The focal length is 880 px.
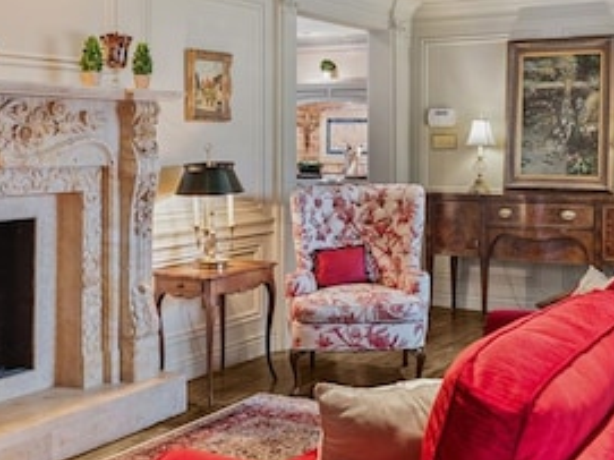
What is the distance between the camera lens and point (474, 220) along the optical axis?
6.44m

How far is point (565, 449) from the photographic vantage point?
5.12 ft

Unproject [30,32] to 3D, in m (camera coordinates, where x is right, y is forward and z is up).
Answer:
(-1.27, 4.07, 0.91)

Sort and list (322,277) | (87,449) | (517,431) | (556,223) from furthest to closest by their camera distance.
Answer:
(556,223) → (322,277) → (87,449) → (517,431)

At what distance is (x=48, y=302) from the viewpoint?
4.20m

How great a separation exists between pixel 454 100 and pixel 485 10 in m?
0.76

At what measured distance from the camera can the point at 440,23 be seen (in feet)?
23.0

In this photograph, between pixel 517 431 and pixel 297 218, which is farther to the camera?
pixel 297 218

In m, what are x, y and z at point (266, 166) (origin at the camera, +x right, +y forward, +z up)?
(-0.25, 5.60, 0.41)

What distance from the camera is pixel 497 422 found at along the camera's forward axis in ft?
4.77

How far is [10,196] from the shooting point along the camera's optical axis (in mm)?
3867

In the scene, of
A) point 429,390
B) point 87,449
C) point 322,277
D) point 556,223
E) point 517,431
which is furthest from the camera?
point 556,223

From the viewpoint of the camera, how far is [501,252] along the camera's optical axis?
6370mm

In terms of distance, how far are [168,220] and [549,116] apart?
3.16 meters

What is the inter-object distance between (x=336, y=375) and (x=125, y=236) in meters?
1.51

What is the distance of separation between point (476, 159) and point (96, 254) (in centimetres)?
363

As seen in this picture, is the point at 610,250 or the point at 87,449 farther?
the point at 610,250

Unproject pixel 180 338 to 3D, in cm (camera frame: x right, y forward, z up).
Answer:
(-71, 507, -61)

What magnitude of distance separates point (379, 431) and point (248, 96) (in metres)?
3.86

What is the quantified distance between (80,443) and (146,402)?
417 millimetres

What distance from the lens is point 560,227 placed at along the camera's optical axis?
609 centimetres

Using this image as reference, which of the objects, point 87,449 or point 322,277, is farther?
point 322,277

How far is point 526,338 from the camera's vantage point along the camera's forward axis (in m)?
1.66
